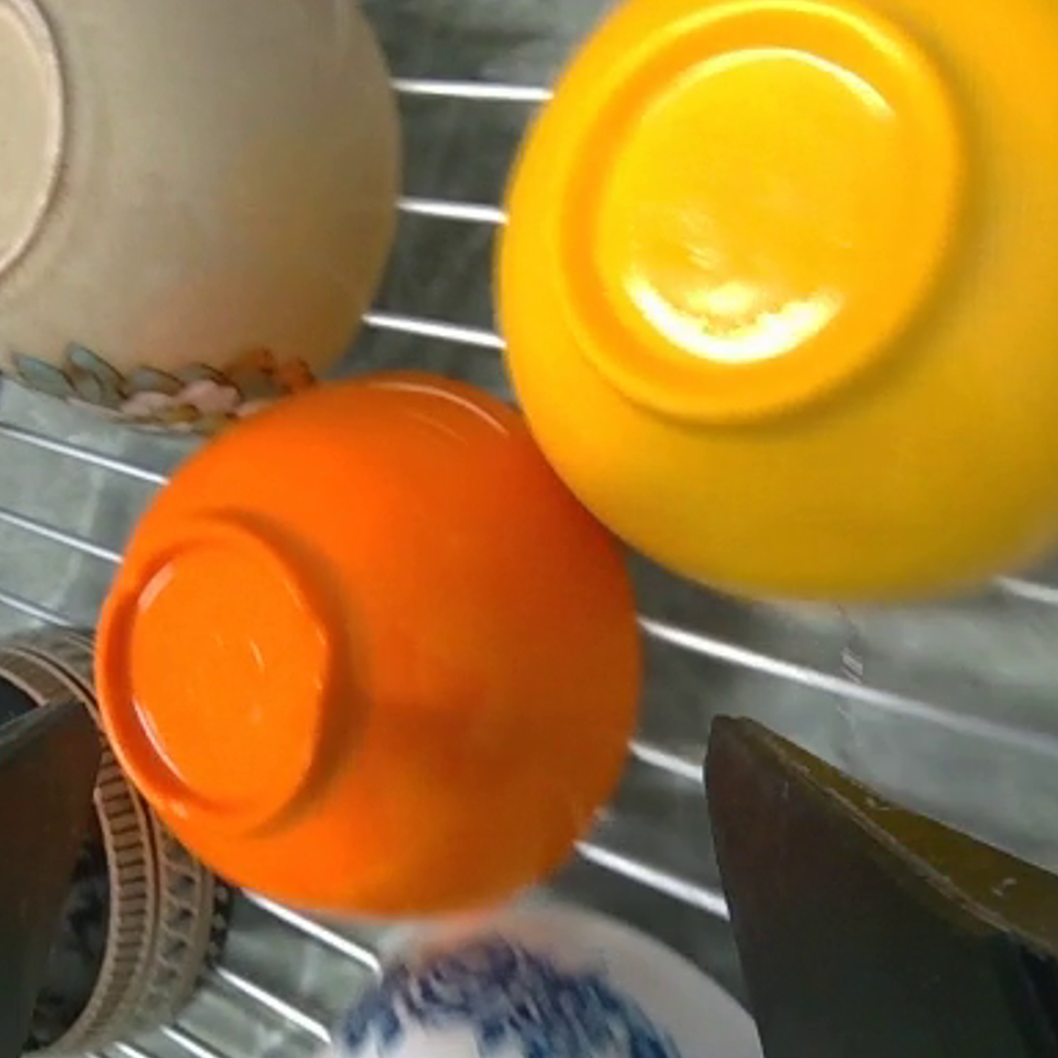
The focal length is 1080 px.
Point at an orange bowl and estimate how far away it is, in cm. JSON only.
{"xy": [367, 670], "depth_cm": 17.7}
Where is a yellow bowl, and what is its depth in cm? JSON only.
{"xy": [869, 243], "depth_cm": 12.5}
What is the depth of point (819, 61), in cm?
12.7
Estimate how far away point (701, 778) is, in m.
0.248
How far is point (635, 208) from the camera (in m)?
0.140
